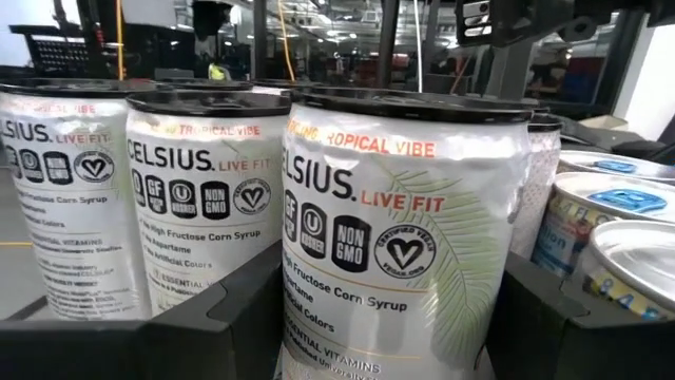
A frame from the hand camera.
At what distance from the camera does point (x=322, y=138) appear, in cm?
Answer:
Roughly 6.2 cm
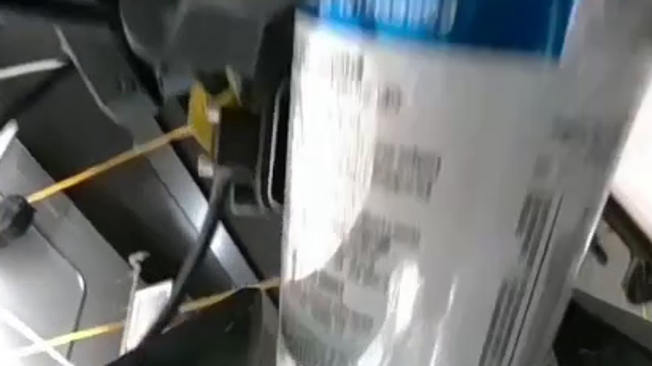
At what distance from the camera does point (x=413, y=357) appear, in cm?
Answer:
Roughly 8.4 cm
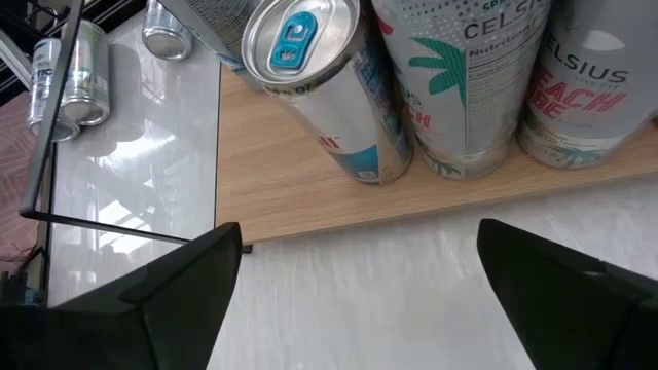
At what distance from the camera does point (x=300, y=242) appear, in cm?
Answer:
Roughly 30.2 cm
